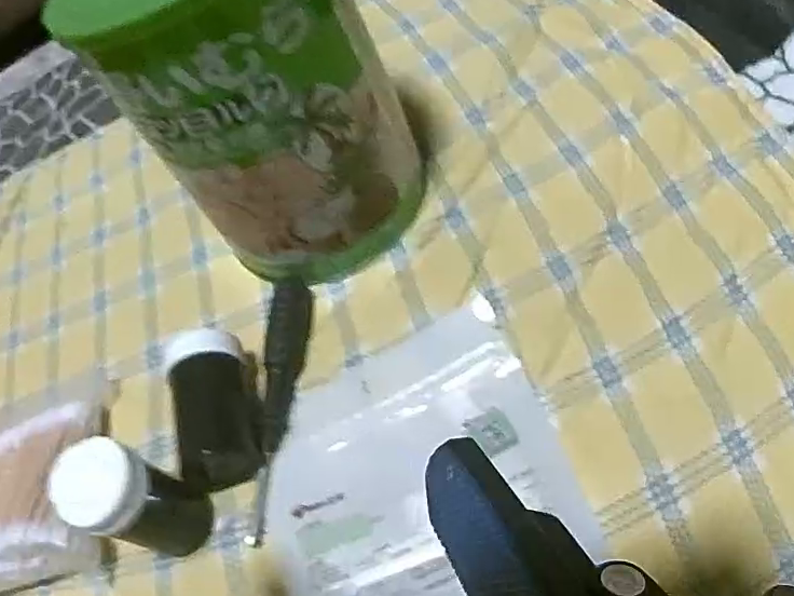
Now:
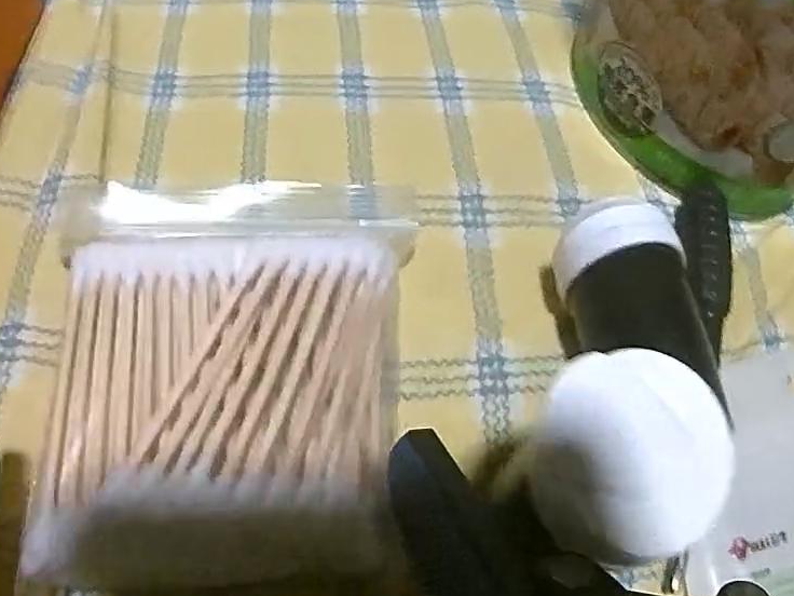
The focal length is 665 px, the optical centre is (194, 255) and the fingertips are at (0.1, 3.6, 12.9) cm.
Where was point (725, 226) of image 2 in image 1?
[300, 299]
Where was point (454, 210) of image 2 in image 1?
[144, 360]
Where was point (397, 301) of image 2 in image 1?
[107, 425]
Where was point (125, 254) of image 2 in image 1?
out of view
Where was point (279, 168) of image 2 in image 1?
[64, 370]
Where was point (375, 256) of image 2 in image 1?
[79, 408]
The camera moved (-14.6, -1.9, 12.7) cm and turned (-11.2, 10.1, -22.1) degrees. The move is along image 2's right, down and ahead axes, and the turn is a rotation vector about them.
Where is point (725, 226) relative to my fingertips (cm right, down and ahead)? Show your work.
Match in image 1: (300, 299)
Lens distortion: too large to triangulate
Estimated depth ≈ 13.5 cm
Right of the camera ≈ 14.1 cm
Down from the camera ≈ -0.8 cm
From the fingertips = (right, down, depth) - fingertips = (14.1, -0.8, 13.5) - (0.1, 3.6, 12.9) = (14.0, -4.4, 0.6) cm
Is that point where the fingertips would close? no
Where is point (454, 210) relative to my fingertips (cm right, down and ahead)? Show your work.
Match in image 1: (144, 360)
Lens distortion: small
Corrected for the turn = (144, 360) rotated by (11.2, -10.1, 22.1) degrees = (15, 183)
Parallax in x = 15 - 454 = -439 px
Pixels from centre = 15 - 194 = -179 px
Depth = (focal length · move right - pixels from centre · move ahead) / parallax = (665 · (-14.6) - (-179) · 12.7) / (-439) = (-9709 - (-2273.3)) / (-439) = -7435.7 / (-439) = 16.9 cm
Right of the camera ≈ 7.0 cm
Down from the camera ≈ -1.2 cm
From the fingertips = (right, down, depth) - fingertips = (7.0, -1.2, 16.9) - (0.1, 3.6, 12.9) = (6.9, -4.8, 4.0) cm
Is that point where the fingertips would close? no
